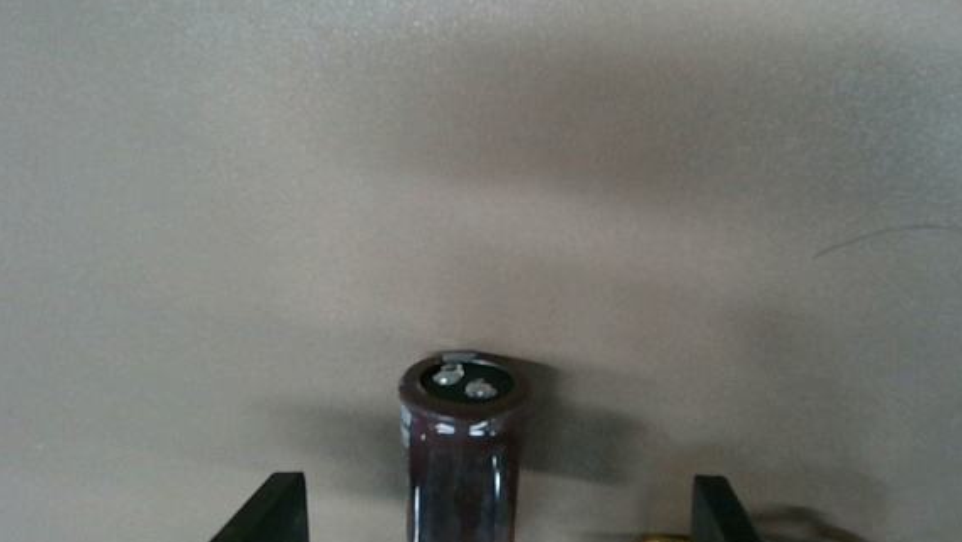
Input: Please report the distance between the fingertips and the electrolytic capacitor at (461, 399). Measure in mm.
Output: about 39 millimeters
